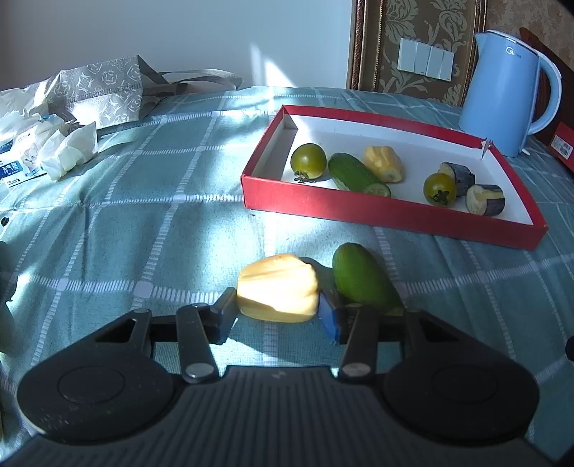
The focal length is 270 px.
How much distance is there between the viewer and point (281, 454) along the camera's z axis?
37 mm

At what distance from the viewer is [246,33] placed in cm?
55.4

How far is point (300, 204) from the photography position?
0.22 meters

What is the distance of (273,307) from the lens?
13.4 centimetres

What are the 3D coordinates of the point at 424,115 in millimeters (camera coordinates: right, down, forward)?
(290, -224, 440)

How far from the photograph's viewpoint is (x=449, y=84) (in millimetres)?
561

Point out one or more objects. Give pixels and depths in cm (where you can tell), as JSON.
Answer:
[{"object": "table", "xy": [144, 216], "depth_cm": 22.6}, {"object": "blue kettle", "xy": [509, 93]}, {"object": "patterned bag", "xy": [104, 90], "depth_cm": 35.4}, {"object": "shallow red box", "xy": [395, 212], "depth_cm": 20.0}]

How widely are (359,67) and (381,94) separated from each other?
0.09m

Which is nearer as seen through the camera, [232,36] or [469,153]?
[469,153]

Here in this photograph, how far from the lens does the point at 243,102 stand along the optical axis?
0.44m

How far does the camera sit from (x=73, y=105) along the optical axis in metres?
0.35

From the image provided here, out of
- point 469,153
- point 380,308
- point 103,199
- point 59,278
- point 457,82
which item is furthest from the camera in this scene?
point 457,82

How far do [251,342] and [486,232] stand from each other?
21.9cm

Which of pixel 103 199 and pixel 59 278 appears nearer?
pixel 59 278

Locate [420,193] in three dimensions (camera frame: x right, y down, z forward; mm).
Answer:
(149, -36, 250)

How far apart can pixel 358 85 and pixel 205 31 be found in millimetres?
419

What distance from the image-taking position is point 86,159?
31.0cm

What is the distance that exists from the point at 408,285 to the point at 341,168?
4.58 inches
